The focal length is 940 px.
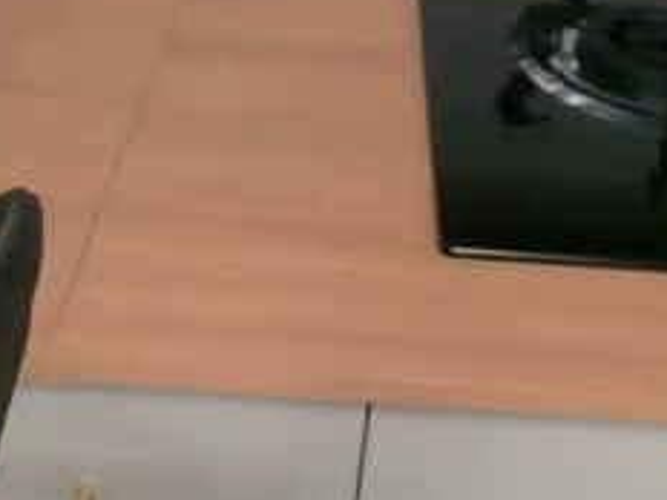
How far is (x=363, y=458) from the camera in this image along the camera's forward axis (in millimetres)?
484

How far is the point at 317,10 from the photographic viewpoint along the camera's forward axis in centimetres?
74.8

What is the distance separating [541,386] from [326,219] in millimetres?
156

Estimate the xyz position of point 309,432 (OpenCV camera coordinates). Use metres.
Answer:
(-0.013, 0.091, 0.469)

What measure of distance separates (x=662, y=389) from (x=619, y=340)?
0.112 feet

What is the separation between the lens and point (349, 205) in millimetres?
539

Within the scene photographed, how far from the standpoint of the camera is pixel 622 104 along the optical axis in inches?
25.11

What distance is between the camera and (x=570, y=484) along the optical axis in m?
0.492

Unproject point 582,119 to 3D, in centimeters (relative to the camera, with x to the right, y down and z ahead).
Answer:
(16.3, -8.7, 62.5)

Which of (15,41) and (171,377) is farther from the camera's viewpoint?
(15,41)

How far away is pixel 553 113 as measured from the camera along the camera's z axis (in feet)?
2.066

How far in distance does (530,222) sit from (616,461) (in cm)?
13.9

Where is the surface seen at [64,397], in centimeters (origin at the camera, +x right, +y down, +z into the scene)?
(-13.2, 7.2, 45.6)

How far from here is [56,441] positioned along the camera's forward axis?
1.581 ft

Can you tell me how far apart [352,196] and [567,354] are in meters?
0.159

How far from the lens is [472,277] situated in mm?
498

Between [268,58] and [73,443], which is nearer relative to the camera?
[73,443]

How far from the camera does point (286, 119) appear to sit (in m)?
0.610

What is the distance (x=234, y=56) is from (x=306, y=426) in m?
0.316

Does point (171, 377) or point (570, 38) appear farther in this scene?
point (570, 38)

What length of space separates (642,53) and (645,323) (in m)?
0.270
